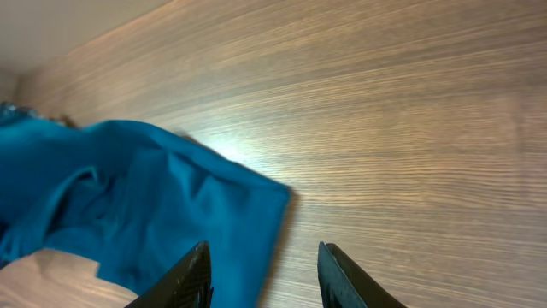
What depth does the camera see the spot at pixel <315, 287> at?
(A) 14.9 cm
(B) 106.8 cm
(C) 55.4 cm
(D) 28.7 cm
(D) 28.7 cm
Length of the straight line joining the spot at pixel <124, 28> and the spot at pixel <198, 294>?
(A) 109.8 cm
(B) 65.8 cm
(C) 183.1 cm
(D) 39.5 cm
(B) 65.8 cm
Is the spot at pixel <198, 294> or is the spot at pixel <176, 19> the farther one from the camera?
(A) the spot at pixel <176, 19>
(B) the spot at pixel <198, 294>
(A) the spot at pixel <176, 19>
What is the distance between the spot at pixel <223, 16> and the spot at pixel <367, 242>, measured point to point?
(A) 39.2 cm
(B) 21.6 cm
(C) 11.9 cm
(A) 39.2 cm
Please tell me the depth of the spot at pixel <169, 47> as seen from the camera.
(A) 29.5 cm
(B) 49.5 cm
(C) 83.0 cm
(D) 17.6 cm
(B) 49.5 cm
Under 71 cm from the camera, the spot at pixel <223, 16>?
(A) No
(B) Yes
(B) Yes
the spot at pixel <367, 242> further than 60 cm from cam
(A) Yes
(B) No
(B) No
